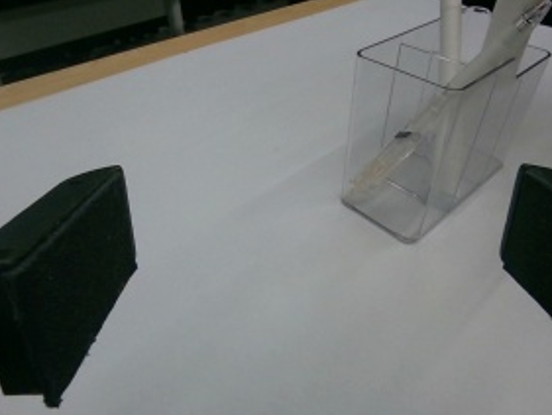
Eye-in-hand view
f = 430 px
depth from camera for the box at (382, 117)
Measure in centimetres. ~23 centimetres.
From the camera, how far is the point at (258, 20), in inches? ~24 inches.
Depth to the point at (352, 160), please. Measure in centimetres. ~26 centimetres.
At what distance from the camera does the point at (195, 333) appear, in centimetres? ~22 centimetres.
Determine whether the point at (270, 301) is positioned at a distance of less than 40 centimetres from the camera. Yes.
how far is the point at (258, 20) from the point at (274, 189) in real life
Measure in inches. ~15 inches.
